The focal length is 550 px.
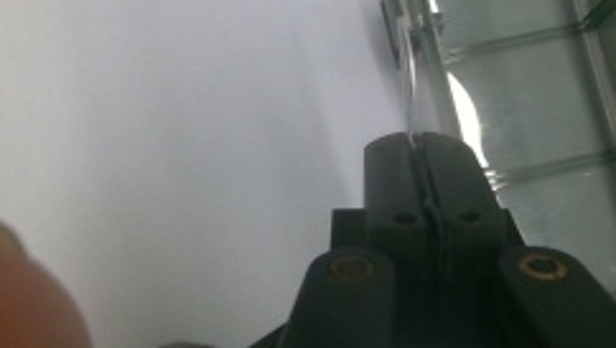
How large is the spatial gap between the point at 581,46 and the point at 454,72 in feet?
0.154

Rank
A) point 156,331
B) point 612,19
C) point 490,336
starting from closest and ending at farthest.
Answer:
point 490,336
point 612,19
point 156,331

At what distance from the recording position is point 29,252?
0.214 m

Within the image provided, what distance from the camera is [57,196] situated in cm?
21.4

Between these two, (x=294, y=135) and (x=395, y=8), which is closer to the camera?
(x=395, y=8)

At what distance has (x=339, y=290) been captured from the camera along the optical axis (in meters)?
0.070

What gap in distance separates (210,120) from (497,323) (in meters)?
0.154

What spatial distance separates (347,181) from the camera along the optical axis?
0.652 ft

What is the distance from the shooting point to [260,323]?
7.85 inches

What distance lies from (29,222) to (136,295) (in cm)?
4.9

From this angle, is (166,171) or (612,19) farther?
(166,171)

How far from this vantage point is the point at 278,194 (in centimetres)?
20.2

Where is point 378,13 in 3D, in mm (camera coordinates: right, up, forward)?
(26, 60, 202)

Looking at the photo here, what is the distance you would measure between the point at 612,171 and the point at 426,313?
0.138 m

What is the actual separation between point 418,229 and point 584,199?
0.134m

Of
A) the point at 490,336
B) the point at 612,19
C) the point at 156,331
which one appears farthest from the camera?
the point at 156,331

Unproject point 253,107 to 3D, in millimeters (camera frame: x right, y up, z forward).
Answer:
(-20, 25, 206)

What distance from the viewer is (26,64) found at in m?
0.221

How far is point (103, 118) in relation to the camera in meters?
0.214

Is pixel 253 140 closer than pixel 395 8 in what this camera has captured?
No

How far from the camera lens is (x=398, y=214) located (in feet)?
0.270

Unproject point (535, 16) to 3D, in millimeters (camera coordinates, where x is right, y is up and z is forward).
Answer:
(84, 58, 193)

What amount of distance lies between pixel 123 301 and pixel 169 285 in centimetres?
1.7
